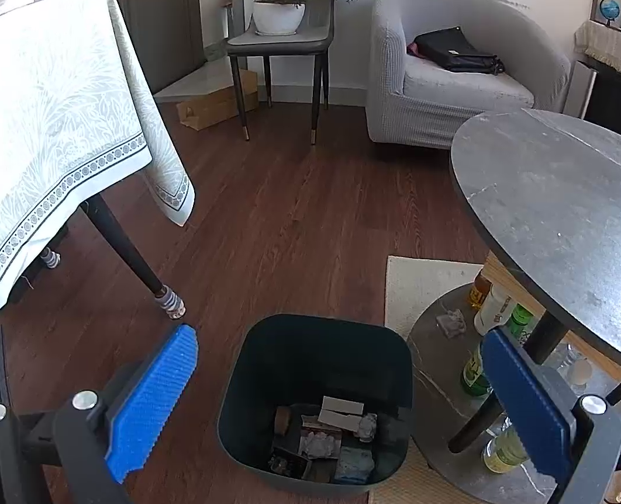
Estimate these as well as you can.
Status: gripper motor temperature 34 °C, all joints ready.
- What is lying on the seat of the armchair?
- A black bag is lying on the seat of the armchair.
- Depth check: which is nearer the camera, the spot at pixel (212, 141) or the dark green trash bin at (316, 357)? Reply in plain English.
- The dark green trash bin at (316, 357), it seems.
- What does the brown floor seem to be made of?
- The floor seems to be made of wood or wood-look planks.
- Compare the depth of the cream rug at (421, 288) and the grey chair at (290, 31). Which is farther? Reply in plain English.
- It would be the grey chair.
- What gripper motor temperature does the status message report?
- 34 °C
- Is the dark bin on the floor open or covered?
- Open
